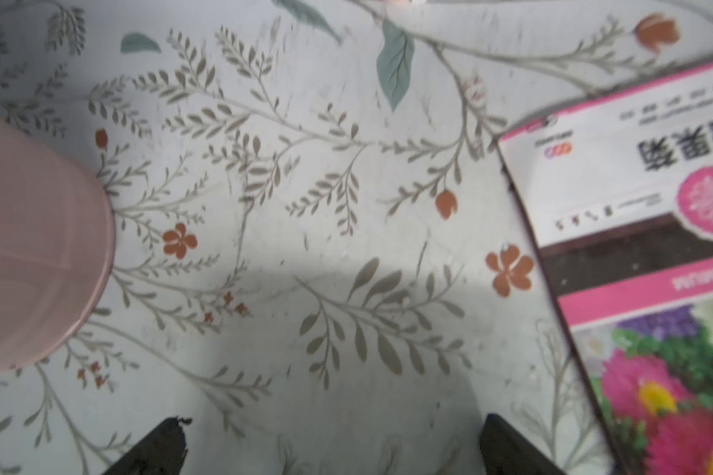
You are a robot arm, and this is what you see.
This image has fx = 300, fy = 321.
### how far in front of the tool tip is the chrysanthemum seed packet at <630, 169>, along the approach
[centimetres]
4.7

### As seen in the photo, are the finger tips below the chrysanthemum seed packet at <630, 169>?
yes

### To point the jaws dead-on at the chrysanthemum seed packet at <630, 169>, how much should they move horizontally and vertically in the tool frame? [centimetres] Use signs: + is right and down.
(+10.9, -6.8)

